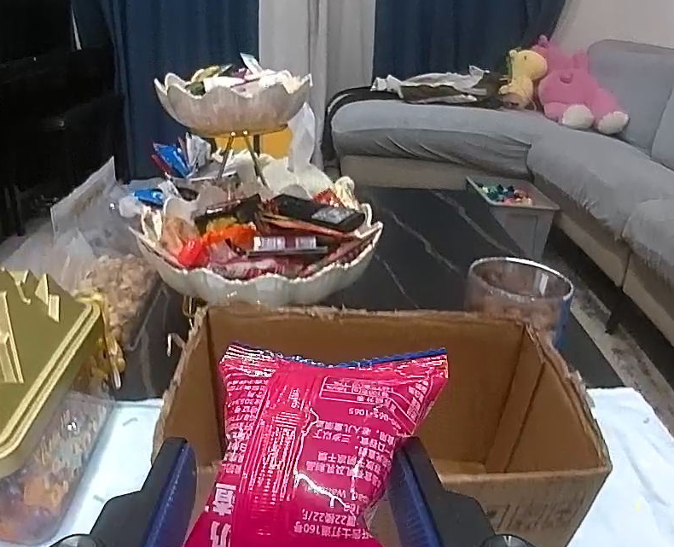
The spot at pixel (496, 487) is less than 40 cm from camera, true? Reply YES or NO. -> YES
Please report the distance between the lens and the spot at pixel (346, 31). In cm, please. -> 249.9
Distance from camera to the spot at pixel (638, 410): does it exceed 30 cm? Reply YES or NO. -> YES
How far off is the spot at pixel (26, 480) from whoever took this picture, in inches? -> 11.9
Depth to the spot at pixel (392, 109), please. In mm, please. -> 1978
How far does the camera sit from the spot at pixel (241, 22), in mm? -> 2350
